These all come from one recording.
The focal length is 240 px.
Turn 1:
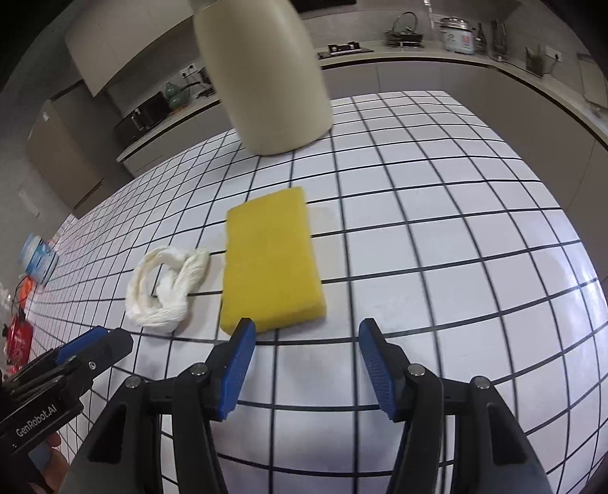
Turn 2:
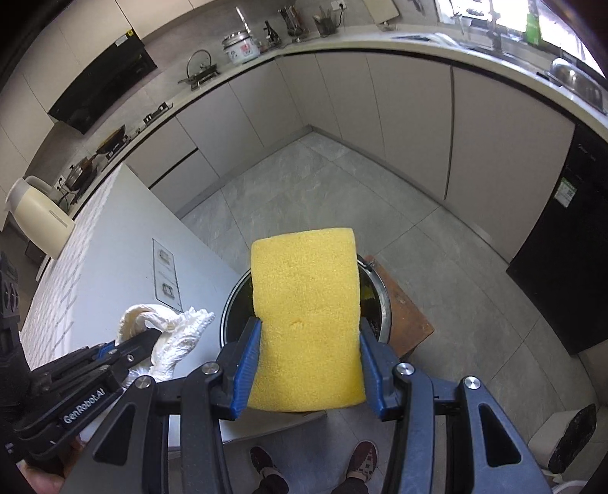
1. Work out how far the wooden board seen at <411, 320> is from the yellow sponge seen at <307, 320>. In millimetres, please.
445 mm
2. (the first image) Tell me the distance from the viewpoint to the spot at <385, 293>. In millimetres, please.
128 mm
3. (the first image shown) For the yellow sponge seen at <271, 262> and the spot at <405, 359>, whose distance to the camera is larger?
the yellow sponge seen at <271, 262>
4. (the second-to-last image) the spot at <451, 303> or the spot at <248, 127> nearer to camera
the spot at <451, 303>
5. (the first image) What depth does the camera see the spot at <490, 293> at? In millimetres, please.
105 mm
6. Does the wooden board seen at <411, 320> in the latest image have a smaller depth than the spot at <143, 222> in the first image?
no
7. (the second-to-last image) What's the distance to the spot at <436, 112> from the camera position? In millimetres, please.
248 mm
